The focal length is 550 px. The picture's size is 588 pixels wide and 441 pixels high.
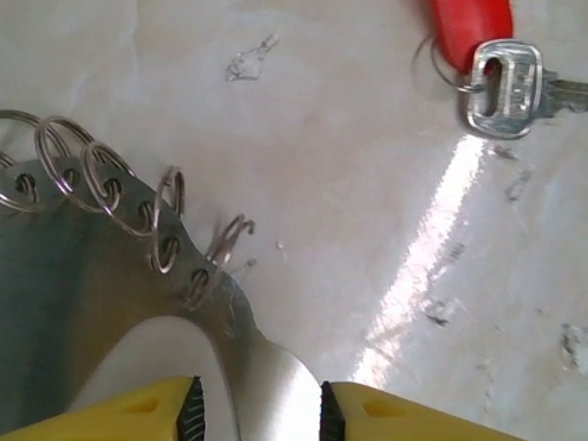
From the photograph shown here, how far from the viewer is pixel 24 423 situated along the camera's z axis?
0.380 ft

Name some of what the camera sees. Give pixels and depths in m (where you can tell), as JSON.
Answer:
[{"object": "pale marbled bench", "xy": [282, 7], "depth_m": 0.133}, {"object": "keyring", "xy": [168, 250]}, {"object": "key", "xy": [518, 91], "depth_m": 0.146}, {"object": "wide grey metal hoop", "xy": [32, 288]}]

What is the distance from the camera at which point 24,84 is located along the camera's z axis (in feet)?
0.386

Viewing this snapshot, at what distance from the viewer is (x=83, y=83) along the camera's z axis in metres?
0.121

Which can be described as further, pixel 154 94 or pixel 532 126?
pixel 532 126

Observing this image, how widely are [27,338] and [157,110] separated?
5.8cm

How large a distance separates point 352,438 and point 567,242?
104mm

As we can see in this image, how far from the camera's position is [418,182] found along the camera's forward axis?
141 mm

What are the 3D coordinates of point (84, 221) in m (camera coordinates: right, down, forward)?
(-0.047, 0.000, 0.120)

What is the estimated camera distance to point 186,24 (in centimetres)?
12.7

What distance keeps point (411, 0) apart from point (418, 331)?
3.32 inches

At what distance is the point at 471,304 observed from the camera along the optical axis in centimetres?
14.3

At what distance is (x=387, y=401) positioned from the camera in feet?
0.274

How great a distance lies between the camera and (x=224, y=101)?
0.423 feet

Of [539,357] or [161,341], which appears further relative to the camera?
[539,357]

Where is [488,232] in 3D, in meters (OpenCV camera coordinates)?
(0.050, 0.003, 0.145)

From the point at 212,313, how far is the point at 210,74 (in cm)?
5.6

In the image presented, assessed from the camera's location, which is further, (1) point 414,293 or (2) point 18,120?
(1) point 414,293
